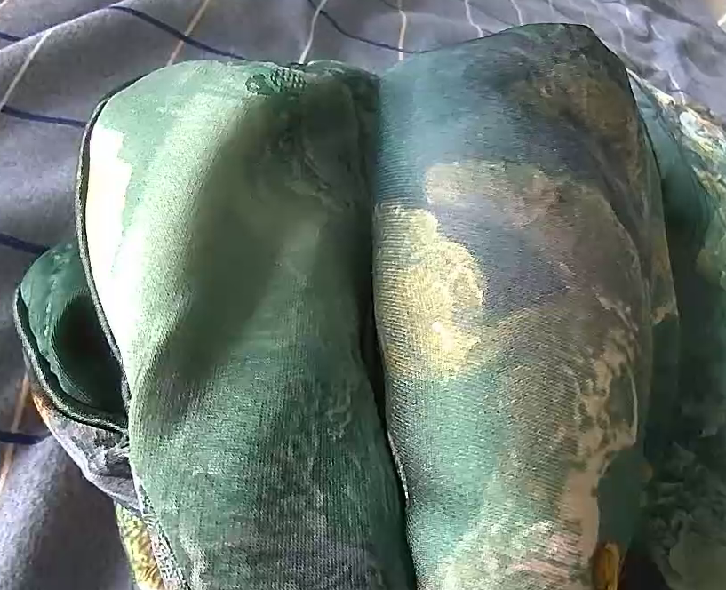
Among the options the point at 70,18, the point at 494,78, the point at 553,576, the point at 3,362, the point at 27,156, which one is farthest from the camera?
the point at 70,18

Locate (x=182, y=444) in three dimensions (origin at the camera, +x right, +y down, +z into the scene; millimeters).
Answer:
(-23, 18, 64)

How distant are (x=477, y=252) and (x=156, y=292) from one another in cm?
4.3

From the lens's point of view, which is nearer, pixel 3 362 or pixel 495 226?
pixel 495 226

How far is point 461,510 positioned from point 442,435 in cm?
1.0

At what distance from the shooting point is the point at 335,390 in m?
0.070

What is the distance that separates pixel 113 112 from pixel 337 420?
0.212 ft

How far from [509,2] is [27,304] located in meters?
0.403

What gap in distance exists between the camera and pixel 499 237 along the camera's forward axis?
0.074m

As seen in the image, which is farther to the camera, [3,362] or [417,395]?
[3,362]

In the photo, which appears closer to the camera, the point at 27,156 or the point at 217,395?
the point at 217,395

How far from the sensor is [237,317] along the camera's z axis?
0.070m

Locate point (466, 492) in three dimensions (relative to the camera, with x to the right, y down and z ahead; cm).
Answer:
(1.3, 2.5, 6.5)

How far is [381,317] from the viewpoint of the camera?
0.078 meters

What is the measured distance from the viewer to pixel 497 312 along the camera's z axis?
2.80 inches

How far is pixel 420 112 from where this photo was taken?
0.284 ft

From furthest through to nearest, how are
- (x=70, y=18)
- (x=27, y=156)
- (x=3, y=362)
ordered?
(x=70, y=18) → (x=27, y=156) → (x=3, y=362)

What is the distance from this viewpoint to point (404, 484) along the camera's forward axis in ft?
0.234

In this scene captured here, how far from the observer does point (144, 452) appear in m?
0.064

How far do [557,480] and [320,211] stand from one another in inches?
1.97

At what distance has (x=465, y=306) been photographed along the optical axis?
0.237 feet

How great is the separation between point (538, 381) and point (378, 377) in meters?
0.022

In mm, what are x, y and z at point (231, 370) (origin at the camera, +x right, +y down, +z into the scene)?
(-17, 9, 68)
